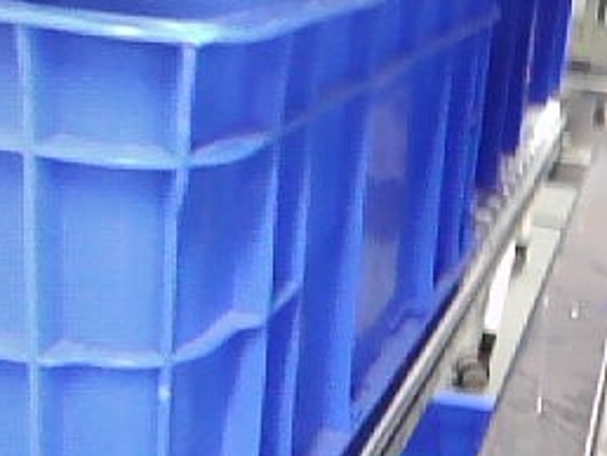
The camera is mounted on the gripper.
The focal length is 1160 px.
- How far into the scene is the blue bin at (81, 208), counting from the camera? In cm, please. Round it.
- Estimated at 26 centimeters.
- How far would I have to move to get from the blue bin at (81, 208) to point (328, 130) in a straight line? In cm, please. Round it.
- 10 centimeters or so.
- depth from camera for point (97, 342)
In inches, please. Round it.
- Maybe 11 inches.
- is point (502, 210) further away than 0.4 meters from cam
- Yes
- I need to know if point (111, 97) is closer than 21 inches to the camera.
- Yes
